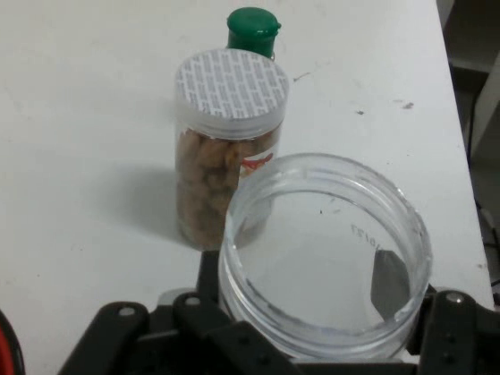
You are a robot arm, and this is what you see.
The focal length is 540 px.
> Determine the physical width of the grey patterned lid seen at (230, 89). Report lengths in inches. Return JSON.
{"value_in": 2.4}
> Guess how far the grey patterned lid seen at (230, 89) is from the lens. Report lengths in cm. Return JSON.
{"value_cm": 30.0}
